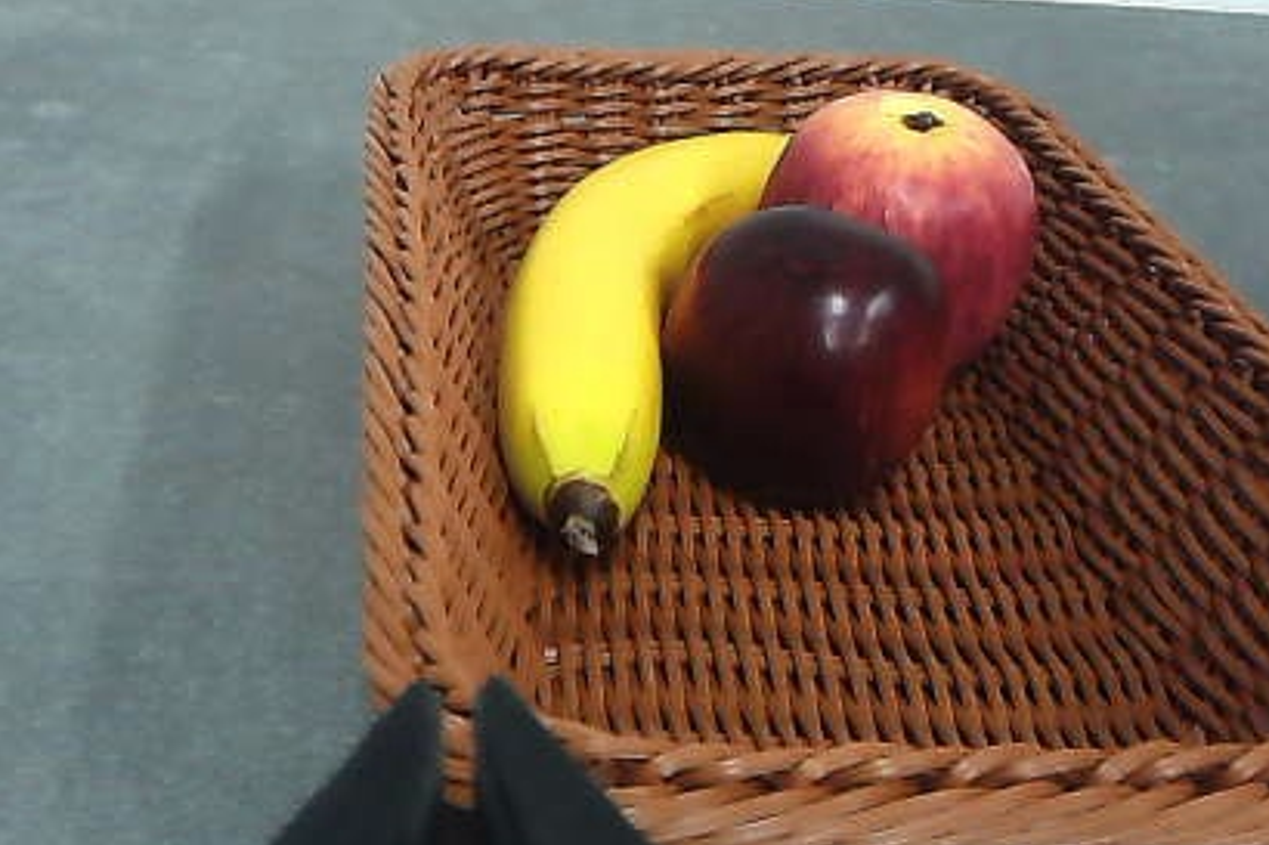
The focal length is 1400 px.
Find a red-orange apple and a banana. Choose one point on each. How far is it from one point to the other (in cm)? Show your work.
Red-orange apple: at (908, 184), depth ≈ 33.5 cm
Banana: at (598, 320), depth ≈ 31.6 cm
Offset across the image ≈ 8.3 cm
Depth offset = 33.5 - 31.6 = 1.9 cm
Total distance = √(offset across the image² + depth offset²) = √(8.3² + 1.9²) = 8.5 cm
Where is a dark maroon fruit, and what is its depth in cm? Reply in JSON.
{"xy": [803, 345], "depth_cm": 29.8}
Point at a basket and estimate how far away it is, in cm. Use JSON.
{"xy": [902, 800], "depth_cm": 19.4}
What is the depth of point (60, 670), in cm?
28.7
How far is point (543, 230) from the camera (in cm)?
35.7
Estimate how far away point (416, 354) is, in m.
0.270
